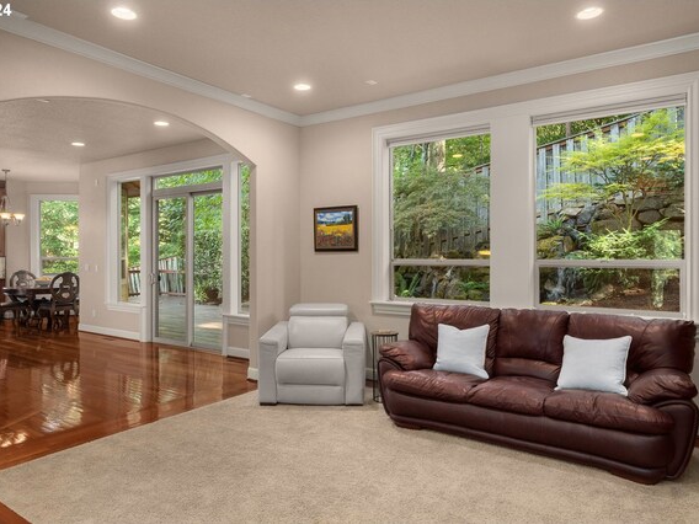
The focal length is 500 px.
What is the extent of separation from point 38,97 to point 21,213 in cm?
849

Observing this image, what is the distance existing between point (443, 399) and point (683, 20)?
3078 mm

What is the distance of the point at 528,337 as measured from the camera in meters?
3.97

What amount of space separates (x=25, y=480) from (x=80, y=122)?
177 inches

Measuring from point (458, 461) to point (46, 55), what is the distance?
3.91 metres

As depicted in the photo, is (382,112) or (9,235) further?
(9,235)

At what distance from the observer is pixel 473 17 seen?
3.36 meters

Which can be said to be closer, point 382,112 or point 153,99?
point 153,99

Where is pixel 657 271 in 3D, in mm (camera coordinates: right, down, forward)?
(2423, 73, 3947)

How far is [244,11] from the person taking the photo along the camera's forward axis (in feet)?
10.6

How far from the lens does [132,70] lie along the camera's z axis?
13.3 feet

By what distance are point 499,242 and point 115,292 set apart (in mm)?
6512

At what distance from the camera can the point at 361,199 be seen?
5.34m

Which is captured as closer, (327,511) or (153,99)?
(327,511)

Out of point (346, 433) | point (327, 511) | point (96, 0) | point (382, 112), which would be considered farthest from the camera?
point (382, 112)

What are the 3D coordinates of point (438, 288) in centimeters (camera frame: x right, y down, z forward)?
(90, 27, 507)

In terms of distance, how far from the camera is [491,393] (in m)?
3.43

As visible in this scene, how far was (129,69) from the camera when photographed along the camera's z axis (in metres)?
4.03

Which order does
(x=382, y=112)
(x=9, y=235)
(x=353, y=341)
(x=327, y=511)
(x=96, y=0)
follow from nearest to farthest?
(x=327, y=511), (x=96, y=0), (x=353, y=341), (x=382, y=112), (x=9, y=235)

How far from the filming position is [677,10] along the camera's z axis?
3.27 meters

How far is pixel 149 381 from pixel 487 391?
11.8ft

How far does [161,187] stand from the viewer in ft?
25.0

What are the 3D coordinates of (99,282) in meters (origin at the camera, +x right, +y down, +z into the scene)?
(-4.21, 0.34, 8.45)
